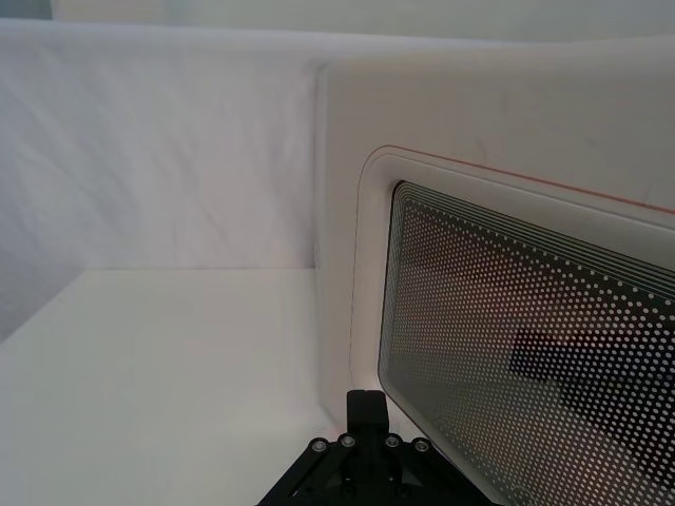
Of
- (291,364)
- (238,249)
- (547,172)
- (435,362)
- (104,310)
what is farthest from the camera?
(238,249)

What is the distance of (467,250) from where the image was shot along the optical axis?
0.17 m

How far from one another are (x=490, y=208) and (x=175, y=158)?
44.6cm

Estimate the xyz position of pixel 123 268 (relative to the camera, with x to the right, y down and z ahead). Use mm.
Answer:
(-286, 20, 548)

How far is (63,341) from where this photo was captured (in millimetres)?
398

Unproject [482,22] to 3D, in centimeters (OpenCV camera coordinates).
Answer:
(20.3, -33.3, 59.8)

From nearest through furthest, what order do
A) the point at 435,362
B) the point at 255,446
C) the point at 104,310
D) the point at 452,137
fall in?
the point at 452,137
the point at 435,362
the point at 255,446
the point at 104,310

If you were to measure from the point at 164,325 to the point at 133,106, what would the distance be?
0.25m

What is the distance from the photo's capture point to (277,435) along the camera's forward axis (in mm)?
310

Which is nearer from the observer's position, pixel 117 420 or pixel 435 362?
pixel 435 362

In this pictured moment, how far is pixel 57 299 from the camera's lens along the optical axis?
46.9cm

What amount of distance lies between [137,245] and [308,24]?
1.232ft

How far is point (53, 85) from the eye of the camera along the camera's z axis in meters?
0.46

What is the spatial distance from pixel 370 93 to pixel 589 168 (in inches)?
4.78

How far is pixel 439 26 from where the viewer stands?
59.1cm

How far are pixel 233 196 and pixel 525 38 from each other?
0.49 metres

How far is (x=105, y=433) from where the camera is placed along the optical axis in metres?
0.30

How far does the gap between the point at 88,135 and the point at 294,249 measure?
28.2 cm

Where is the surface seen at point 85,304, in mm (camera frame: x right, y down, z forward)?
(-285, 57, 462)

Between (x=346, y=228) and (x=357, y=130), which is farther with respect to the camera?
(x=346, y=228)

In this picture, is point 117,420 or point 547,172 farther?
point 117,420

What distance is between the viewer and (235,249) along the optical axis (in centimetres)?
56.4

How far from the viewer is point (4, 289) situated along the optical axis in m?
0.54
